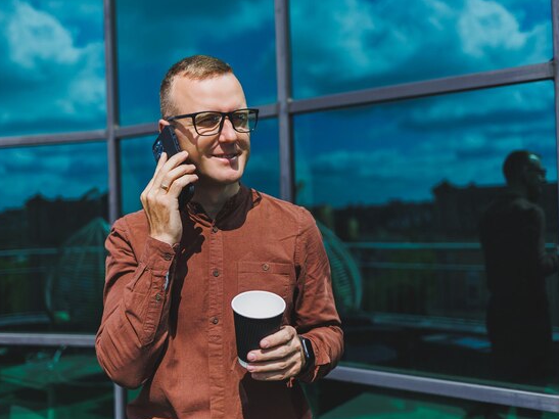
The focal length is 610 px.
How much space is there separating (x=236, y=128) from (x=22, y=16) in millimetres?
2929

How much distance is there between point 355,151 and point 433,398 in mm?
1838

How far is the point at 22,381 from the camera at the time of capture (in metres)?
4.11

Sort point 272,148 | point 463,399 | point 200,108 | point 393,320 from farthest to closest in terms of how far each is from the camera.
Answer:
point 393,320
point 272,148
point 463,399
point 200,108

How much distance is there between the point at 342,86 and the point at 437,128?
27.3 inches

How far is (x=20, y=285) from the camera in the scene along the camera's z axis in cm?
417

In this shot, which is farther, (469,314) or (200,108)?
(469,314)

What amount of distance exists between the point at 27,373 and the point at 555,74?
3632mm

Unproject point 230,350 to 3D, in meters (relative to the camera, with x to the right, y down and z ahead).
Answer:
(-0.14, 0.41, 1.79)

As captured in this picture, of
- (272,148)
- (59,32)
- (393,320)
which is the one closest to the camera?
(272,148)

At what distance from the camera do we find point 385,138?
4.19 m

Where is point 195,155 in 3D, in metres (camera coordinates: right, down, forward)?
(-0.25, -0.16, 1.82)

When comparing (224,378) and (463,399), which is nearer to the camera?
(224,378)

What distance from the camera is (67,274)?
4.06 m

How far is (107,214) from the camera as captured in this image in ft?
12.8

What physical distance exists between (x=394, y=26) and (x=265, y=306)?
231cm

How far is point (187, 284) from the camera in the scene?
1.82 m

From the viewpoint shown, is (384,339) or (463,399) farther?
(384,339)

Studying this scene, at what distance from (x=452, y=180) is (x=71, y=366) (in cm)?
282

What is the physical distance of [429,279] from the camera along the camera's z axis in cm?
544

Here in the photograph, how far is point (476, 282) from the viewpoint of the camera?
12.4ft

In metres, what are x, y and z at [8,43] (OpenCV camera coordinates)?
(-1.81, -1.11, 4.09)

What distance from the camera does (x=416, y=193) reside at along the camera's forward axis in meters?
4.67
